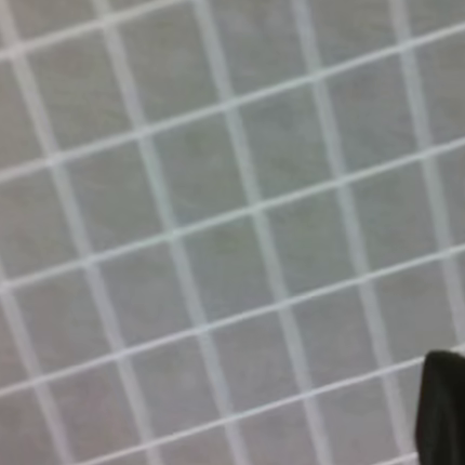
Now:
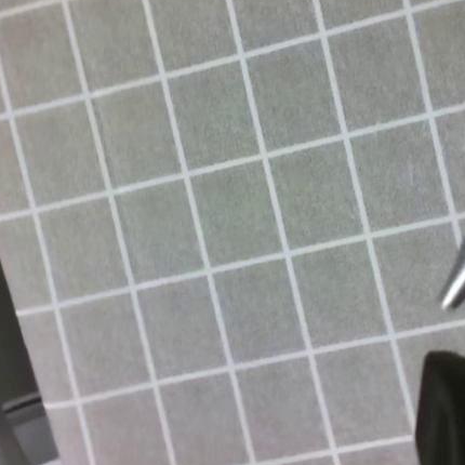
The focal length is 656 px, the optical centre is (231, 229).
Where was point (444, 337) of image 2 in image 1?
[225, 230]
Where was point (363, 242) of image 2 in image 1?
[133, 139]
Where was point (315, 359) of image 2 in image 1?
[96, 266]
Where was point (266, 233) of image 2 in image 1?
[24, 136]
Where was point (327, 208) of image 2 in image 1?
[89, 103]
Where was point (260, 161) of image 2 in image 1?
[4, 53]
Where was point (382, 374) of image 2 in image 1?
[166, 274]
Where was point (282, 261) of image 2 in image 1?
[47, 166]
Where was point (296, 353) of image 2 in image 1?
[75, 262]
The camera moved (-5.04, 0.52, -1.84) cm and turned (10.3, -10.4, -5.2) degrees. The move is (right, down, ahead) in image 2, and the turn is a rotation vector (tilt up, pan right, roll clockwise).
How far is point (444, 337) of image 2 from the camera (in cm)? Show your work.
In image 1: (225, 230)
Lens distortion: small
Corrected for the turn = (225, 230) rotated by (-10.3, 10.4, 5.2) degrees = (341, 355)
Parallax in x = 341 − 444 = -103 px
Pixels from centre = 341 − 231 = 110 px
Depth = (focal length × move right − pixels from centre × move ahead) ÷ parallax = (656 × (-5.04) − 110 × (-1.84)) ÷ (-103) = (-3306.24 − (-202.4)) ÷ (-103) = -3103.84 ÷ (-103) = 30.1 cm
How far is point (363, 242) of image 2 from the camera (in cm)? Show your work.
In image 1: (133, 139)
Lens distortion: small
Corrected for the turn = (133, 139) rotated by (-10.3, 10.4, 5.2) degrees = (256, 255)
Parallax in x = 256 − 363 = -107 px
Pixels from centre = 256 − 231 = 25 px
Depth = (focal length × move right − pixels from centre × move ahead) ÷ parallax = (656 × (-5.04) − 25 × (-1.84)) ÷ (-107) = (-3306.24 − (-46)) ÷ (-107) = -3260.24 ÷ (-107) = 30.5 cm
